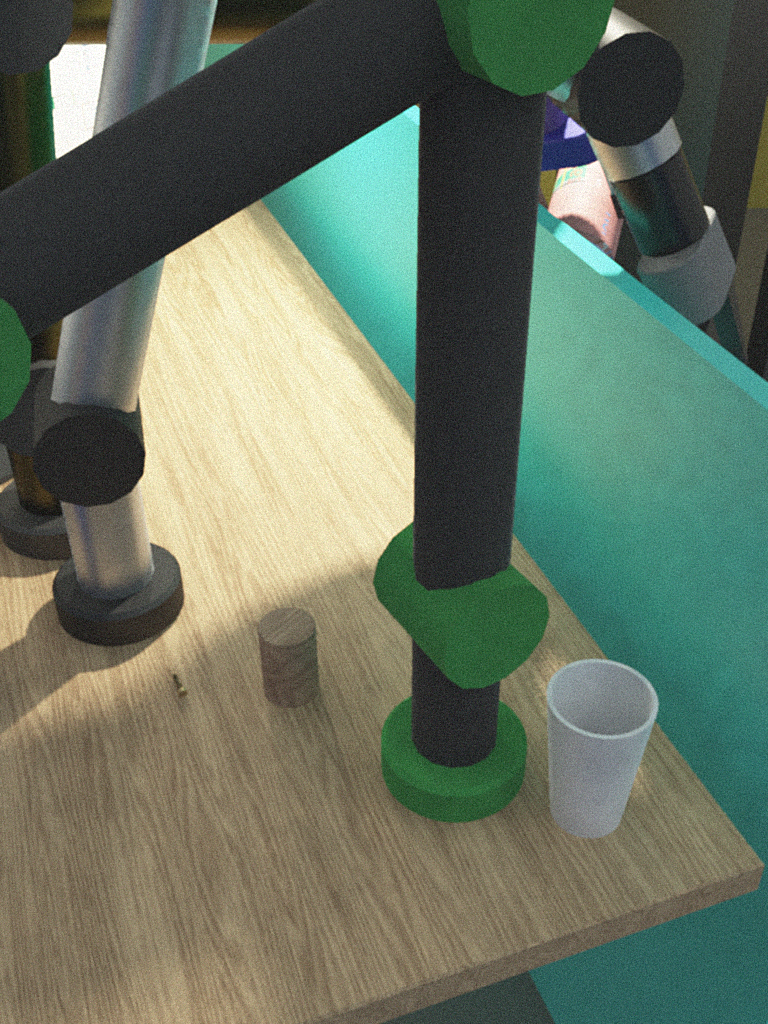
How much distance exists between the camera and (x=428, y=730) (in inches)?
30.34

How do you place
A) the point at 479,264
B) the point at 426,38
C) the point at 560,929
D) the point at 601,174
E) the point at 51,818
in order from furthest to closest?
the point at 601,174
the point at 51,818
the point at 560,929
the point at 479,264
the point at 426,38

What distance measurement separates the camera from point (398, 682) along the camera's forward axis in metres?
0.897

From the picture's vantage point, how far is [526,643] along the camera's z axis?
720 millimetres

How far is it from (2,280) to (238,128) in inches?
4.73

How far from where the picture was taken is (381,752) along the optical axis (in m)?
0.810

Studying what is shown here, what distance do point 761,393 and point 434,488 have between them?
236 mm

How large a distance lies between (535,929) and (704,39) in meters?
1.318

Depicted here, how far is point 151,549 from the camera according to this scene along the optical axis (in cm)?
97.9

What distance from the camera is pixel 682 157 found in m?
0.863

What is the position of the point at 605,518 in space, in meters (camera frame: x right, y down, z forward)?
(0.185, 0.005, 0.959)

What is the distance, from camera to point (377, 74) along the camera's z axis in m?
0.492

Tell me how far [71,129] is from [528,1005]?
1115 mm

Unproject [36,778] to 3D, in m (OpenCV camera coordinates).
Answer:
(-0.249, 0.191, 0.823)

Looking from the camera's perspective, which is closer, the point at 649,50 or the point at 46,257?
the point at 46,257

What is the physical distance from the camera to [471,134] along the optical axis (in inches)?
20.74

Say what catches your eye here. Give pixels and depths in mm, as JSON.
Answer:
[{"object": "cylinder", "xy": [289, 657], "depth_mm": 844}]

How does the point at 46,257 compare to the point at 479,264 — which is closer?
the point at 46,257
